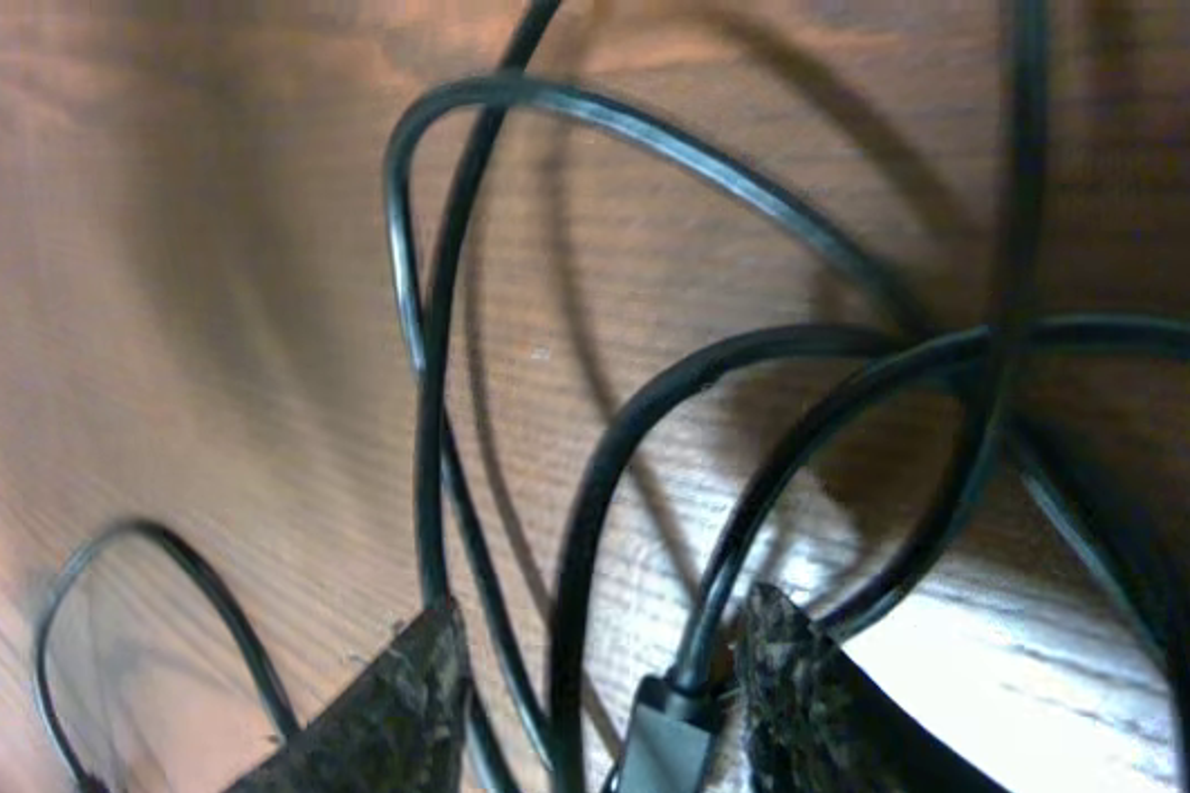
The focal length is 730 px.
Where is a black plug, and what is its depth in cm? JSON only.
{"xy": [675, 720], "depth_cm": 10.9}
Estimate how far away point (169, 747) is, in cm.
27.2
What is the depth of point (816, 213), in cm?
10.8
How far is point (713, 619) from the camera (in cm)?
10.9
